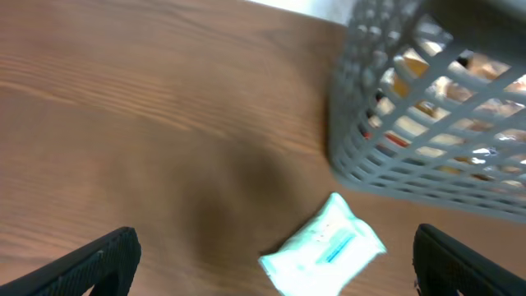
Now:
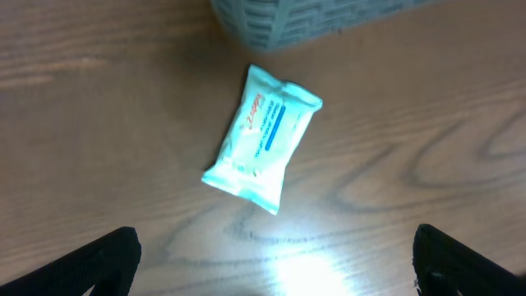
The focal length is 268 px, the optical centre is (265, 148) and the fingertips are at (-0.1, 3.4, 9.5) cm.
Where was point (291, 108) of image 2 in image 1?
[360, 239]
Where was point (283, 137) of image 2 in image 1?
[347, 259]
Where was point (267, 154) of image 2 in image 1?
[328, 265]
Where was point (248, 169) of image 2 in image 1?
[307, 271]
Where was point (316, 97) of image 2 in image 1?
[381, 243]
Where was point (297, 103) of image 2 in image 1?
[366, 238]
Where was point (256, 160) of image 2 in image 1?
[316, 267]
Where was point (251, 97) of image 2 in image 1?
[329, 213]
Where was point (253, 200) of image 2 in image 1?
out of view
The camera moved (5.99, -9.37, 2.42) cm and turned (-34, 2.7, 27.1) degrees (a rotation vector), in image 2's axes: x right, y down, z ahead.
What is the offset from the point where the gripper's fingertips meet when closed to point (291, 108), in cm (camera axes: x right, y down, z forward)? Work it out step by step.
Same point in image 1: (360, 239)
Lens distortion: small
Corrected for the turn = (360, 239) rotated by (34, -2.7, -27.1) degrees = (341, 29)
Disparity in y = 29 − 108 = -79 px
Pixels from centre = 29 − 148 = -119 px
Depth = (focal length × move down − pixels from centre × move ahead) / disparity = (268 × (-9.37) − (-119) × 2.42) / (-79) = (-2511.16 − (-287.98)) / (-79) = -2223.18 / (-79) = 28.1 cm
Right of the camera = (x − centre x) × depth / focal length = (291 − 265) × 28.1 / 268 = 2.7 cm
Down from the camera = (y − centre y) × depth / focal length = (108 − 148) × 28.1 / 268 = -4.2 cm
From the fingertips = (right, down, depth) − fingertips = (2.7, -4.2, 28.1) − (-0.1, 3.4, 9.5) = (2.8, -7.6, 18.6) cm
Is that point where the fingertips would close? no
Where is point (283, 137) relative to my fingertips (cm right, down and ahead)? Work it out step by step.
Same point in image 1: (347, 259)
Lens distortion: small
Corrected for the turn = (347, 259) rotated by (34, -2.7, -27.1) degrees = (335, 54)
Disparity in y = 54 − 137 = -83 px
Pixels from centre = 54 − 148 = -94 px
Depth = (focal length × move down − pixels from centre × move ahead) / disparity = (268 × (-9.37) − (-94) × 2.42) / (-83) = (-2511.16 − (-227.48)) / (-83) = -2283.68 / (-83) = 27.5 cm
Right of the camera = (x − centre x) × depth / focal length = (283 − 265) × 27.5 / 268 = 1.8 cm
Down from the camera = (y − centre y) × depth / focal length = (137 − 148) × 27.5 / 268 = -1.1 cm
From the fingertips = (right, down, depth) − fingertips = (1.8, -1.1, 27.5) − (-0.1, 3.4, 9.5) = (1.9, -4.5, 18.0) cm
Is that point where the fingertips would close? no
